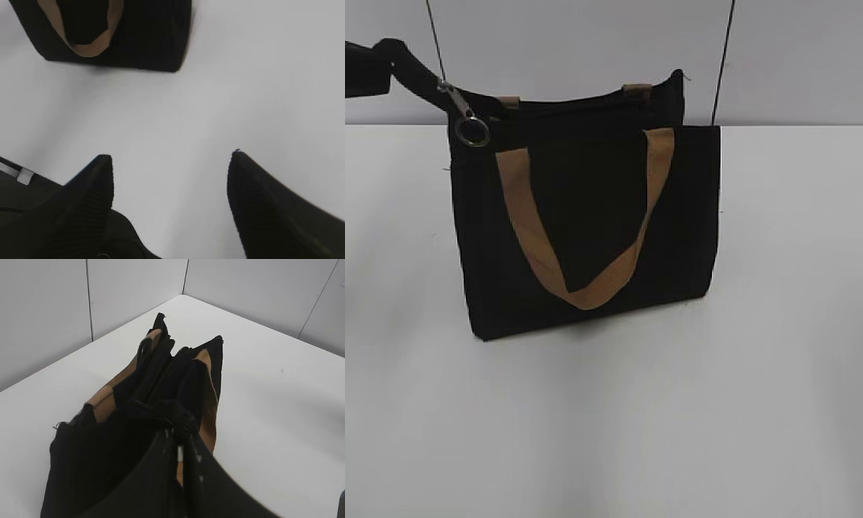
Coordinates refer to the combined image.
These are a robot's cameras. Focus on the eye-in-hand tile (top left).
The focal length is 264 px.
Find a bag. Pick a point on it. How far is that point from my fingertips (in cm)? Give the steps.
Where the fingertips would meet: at (171, 175), depth ≈ 12.1 cm
Bag: at (145, 37), depth ≈ 38.2 cm
Forward = object depth - fingertip depth = 38.2 - 12.1 = 26.1 cm
Right of the fingertips ≈ -4.0 cm
Down from the fingertips ≈ -14.3 cm
Total distance = √(forward² + right² + down²) = √(26.1² + (-4.0)² + (-14.3)²) = 30.0 cm
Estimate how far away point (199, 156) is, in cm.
36.7
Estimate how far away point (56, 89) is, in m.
0.441
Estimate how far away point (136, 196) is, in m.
0.349
